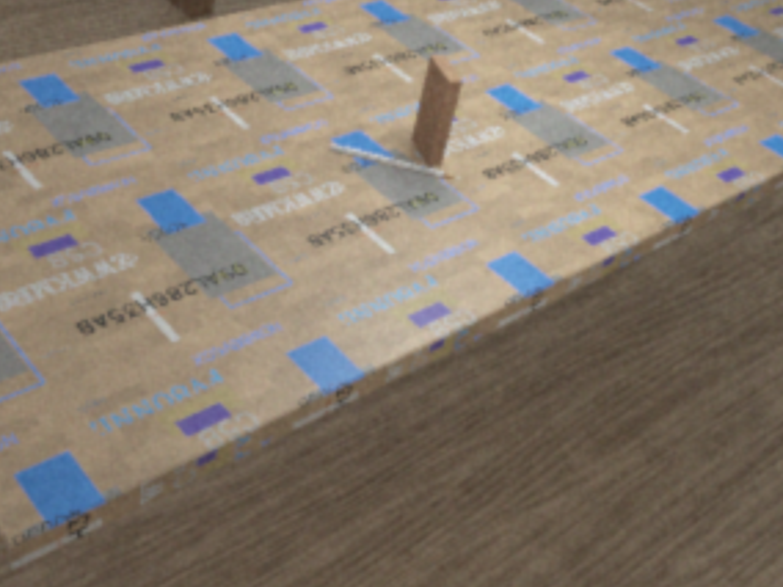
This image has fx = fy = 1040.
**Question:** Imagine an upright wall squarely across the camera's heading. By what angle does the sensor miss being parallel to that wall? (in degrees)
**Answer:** 39

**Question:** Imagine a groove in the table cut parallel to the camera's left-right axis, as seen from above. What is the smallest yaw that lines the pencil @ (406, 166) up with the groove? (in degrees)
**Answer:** 10

